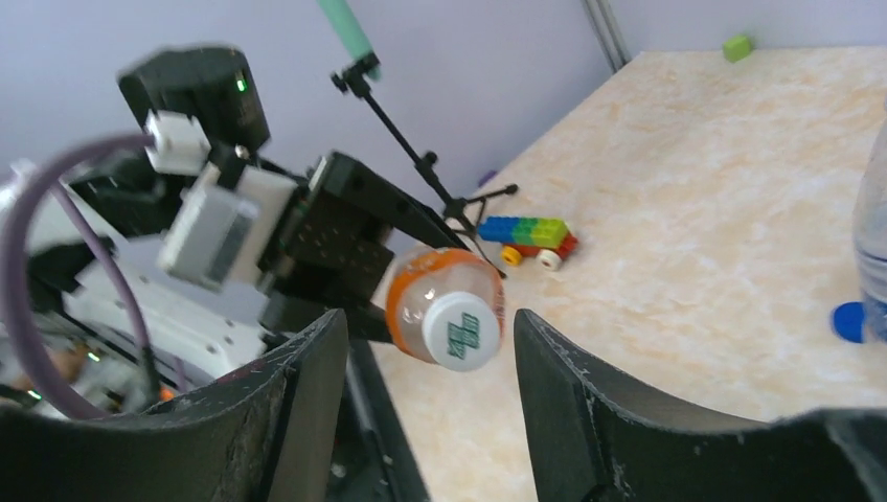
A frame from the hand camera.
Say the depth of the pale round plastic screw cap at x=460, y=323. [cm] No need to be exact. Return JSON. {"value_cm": 18}
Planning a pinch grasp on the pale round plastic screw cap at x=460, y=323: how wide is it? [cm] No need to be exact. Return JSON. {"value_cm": 3}
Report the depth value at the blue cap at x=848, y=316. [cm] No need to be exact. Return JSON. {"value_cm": 33}
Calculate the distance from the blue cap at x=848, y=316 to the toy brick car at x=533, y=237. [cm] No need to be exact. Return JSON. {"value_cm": 30}
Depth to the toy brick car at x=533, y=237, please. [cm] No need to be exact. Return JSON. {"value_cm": 56}
